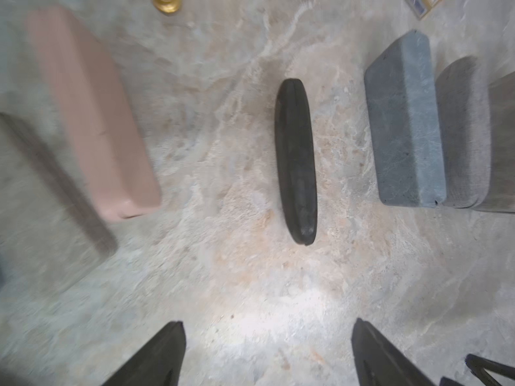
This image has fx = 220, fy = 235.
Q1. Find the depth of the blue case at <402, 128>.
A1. about 21.7 cm

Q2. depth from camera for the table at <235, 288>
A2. about 25.8 cm

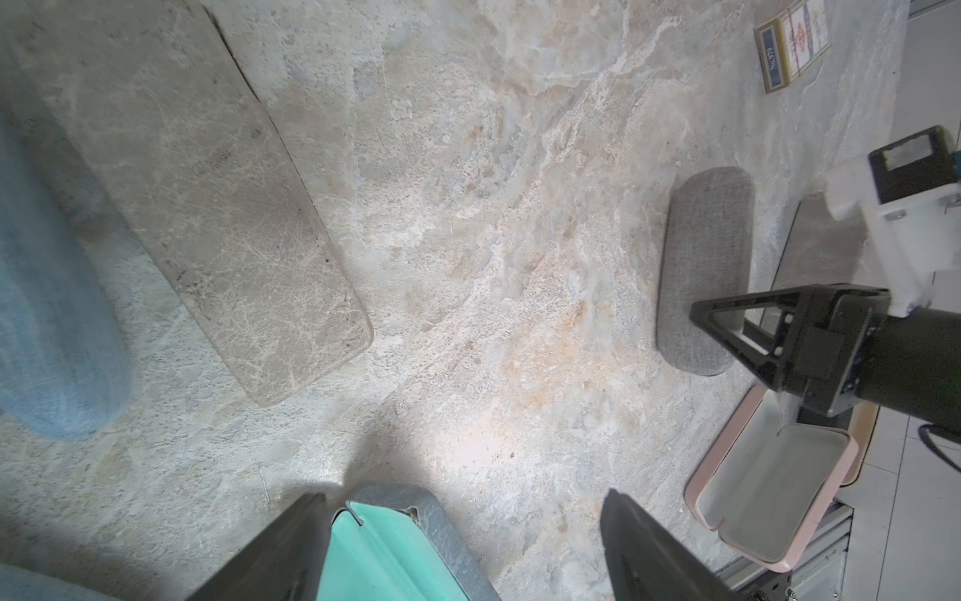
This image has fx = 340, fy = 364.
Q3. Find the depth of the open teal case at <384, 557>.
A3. about 21.9 cm

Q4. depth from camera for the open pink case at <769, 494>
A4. about 35.8 cm

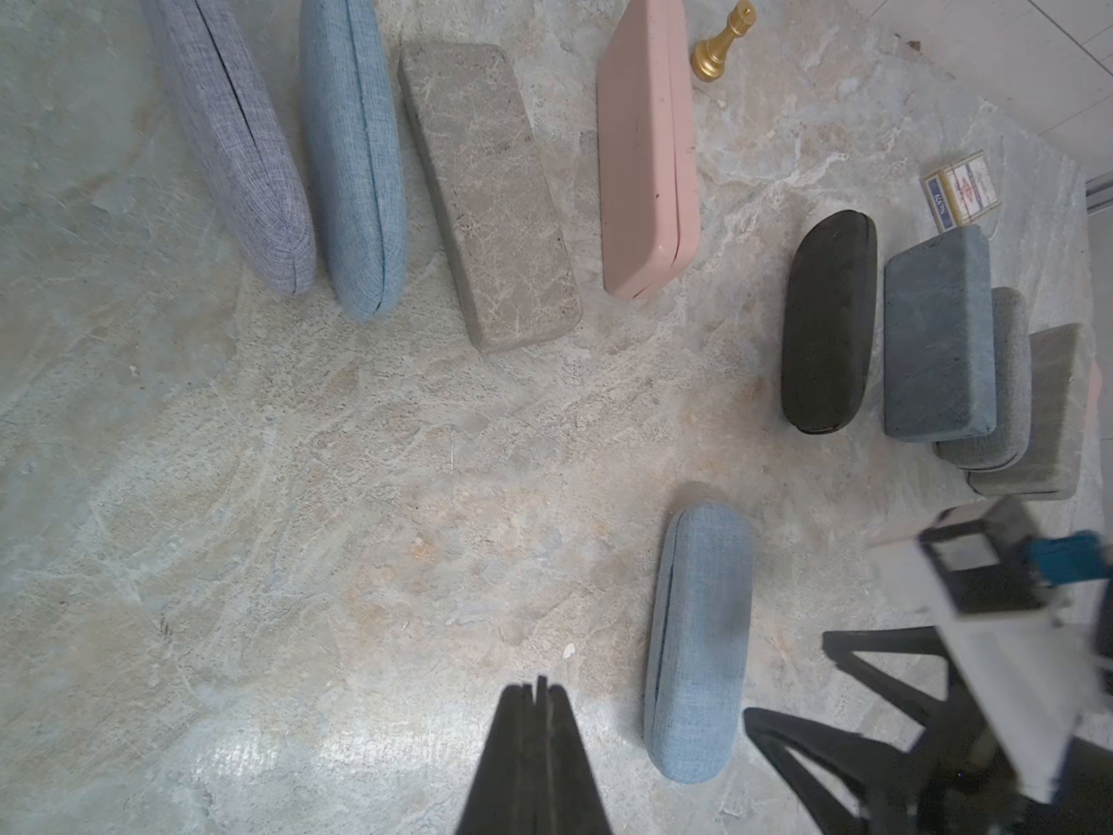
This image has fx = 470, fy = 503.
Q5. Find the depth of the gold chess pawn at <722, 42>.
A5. about 35.5 cm

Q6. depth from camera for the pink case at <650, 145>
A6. about 26.4 cm

